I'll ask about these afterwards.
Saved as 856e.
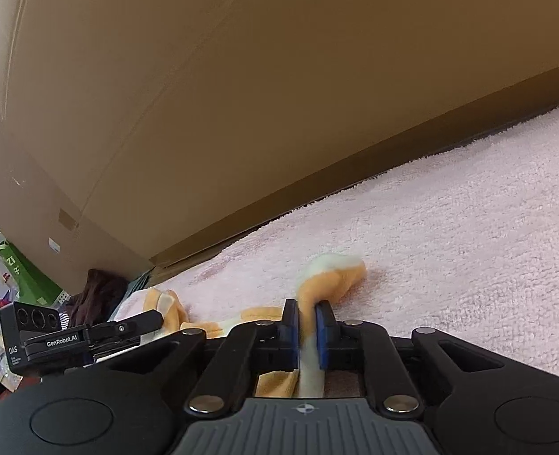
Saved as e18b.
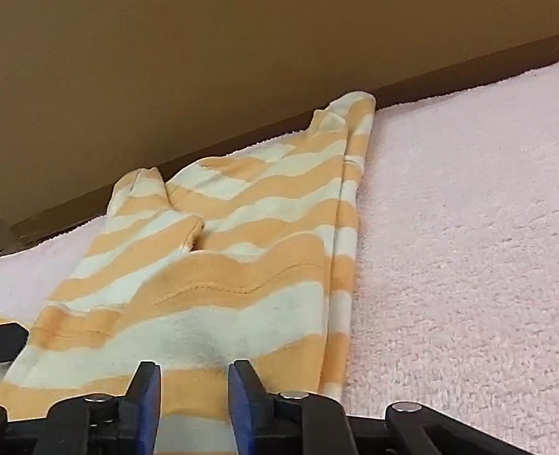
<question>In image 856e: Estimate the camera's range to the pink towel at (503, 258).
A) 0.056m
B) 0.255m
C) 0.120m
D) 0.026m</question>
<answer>C</answer>
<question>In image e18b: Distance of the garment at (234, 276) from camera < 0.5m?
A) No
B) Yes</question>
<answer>B</answer>
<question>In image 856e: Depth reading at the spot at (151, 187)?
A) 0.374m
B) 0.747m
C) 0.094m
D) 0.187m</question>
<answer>A</answer>
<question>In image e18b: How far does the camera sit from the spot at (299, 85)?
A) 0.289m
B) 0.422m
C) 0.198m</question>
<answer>B</answer>
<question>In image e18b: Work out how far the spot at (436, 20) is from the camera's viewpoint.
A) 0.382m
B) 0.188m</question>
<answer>A</answer>
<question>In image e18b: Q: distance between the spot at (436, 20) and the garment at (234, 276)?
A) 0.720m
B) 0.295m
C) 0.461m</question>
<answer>B</answer>
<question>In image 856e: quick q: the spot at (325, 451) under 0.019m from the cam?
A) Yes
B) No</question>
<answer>B</answer>
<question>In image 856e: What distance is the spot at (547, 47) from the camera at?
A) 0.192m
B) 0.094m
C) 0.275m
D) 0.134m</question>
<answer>D</answer>
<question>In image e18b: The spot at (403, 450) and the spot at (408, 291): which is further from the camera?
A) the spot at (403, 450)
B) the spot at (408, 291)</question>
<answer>B</answer>
